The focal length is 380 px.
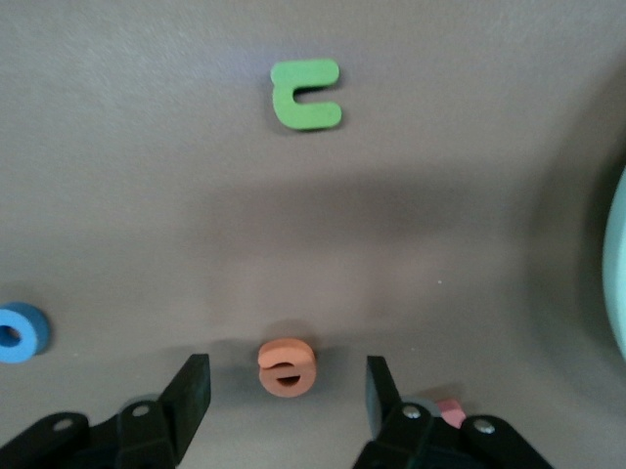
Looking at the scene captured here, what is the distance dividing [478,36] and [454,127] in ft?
0.11

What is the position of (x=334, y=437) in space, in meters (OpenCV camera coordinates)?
(0.009, 0.098, 0.183)

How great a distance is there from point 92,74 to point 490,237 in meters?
0.17

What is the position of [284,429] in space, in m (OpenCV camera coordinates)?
(-0.015, 0.093, 0.181)

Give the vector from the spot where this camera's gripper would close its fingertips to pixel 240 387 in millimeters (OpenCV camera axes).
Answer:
(-24, 10, 10)

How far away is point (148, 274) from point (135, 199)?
0.03m

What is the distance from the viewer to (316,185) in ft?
0.50

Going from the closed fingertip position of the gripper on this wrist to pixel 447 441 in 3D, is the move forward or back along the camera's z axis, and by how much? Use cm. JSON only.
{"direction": "back", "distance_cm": 5.8}

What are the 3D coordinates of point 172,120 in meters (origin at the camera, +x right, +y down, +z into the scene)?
(-0.055, -0.044, 0.144)

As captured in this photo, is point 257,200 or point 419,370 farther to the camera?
point 419,370

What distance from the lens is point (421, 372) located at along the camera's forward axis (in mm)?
175

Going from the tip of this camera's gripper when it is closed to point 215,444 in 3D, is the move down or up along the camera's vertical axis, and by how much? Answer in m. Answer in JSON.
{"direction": "down", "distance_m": 0.041}

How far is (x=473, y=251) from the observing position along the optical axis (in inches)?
6.34

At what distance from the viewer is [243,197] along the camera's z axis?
152mm

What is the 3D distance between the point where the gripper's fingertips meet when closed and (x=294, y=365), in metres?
0.004

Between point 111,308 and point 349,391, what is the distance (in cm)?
11.3

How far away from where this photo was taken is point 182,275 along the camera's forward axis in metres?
0.16

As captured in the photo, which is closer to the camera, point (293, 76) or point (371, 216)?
point (293, 76)

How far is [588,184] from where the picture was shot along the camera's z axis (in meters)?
0.15

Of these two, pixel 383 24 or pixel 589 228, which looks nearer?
pixel 383 24

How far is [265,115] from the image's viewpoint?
5.71 inches

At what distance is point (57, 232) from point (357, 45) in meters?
0.14

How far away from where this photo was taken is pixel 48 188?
0.15m

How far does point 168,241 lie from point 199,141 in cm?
4.3

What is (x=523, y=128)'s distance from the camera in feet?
0.49
